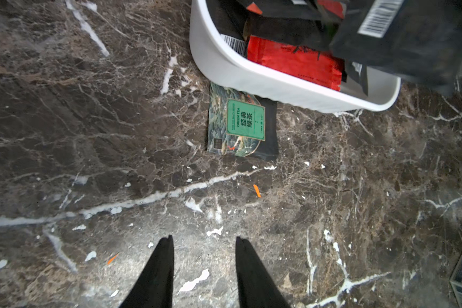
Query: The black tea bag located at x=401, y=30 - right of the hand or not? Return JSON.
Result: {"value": true}
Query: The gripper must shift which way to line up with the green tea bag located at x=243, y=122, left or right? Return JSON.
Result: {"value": "right"}
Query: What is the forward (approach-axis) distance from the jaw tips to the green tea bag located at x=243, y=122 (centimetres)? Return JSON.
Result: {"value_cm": 12.0}
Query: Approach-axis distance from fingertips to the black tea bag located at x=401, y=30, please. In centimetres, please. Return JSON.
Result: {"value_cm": 8.1}
